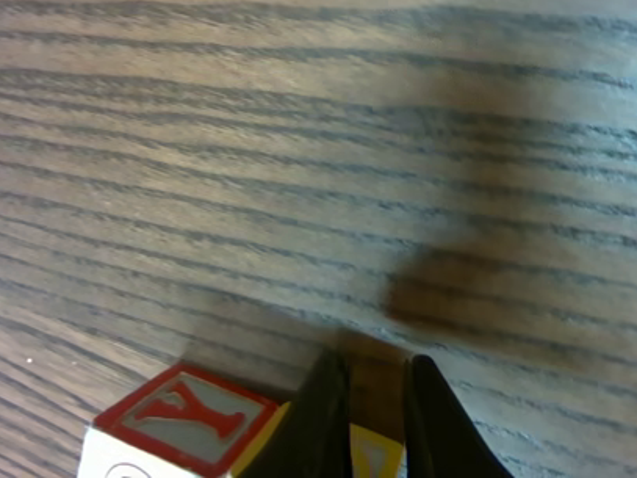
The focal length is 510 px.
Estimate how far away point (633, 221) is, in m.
0.102
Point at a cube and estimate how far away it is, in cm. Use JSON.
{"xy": [176, 431], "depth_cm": 10.4}
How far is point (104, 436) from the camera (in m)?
0.098
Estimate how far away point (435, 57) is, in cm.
10.7
